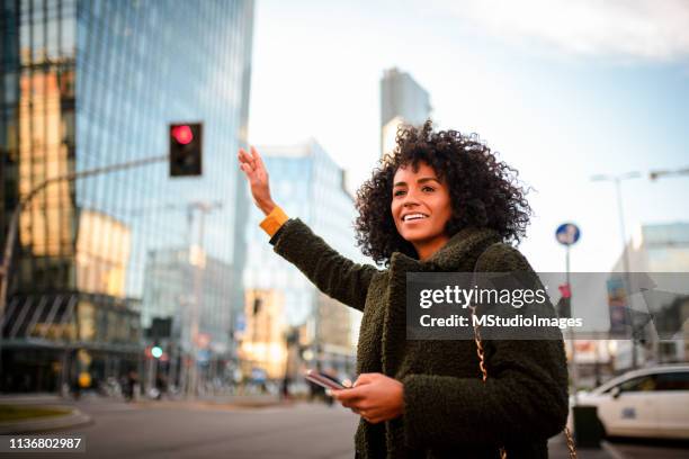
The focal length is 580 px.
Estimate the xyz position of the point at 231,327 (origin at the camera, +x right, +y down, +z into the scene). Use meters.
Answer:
(-12.55, 10.93, 64.38)

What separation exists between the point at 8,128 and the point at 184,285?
20924mm

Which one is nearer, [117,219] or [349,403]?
[349,403]

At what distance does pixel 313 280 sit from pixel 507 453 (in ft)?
3.93

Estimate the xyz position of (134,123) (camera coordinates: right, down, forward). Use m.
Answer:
(-15.69, -7.95, 43.34)

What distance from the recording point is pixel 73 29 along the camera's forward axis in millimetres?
36344

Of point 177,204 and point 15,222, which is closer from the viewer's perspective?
point 15,222

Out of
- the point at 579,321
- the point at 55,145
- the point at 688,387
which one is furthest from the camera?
the point at 55,145

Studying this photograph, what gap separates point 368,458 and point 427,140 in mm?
1247

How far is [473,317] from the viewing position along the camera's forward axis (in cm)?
169

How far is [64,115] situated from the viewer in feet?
117

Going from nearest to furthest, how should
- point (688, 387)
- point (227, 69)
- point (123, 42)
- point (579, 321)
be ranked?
point (579, 321) → point (688, 387) → point (123, 42) → point (227, 69)

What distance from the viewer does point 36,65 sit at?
36469 millimetres

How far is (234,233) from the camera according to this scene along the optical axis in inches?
2628

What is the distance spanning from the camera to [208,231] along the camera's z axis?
5841cm

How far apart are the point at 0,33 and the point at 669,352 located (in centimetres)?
5139

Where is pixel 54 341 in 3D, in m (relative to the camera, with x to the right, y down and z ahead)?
(-16.66, 6.44, 33.34)

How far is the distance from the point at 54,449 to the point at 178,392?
107 ft

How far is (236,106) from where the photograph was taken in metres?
65.9

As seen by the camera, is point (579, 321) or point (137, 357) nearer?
point (579, 321)

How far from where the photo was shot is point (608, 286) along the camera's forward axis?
2.55m

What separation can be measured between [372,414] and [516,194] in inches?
46.5

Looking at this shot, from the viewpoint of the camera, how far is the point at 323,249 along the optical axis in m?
2.57
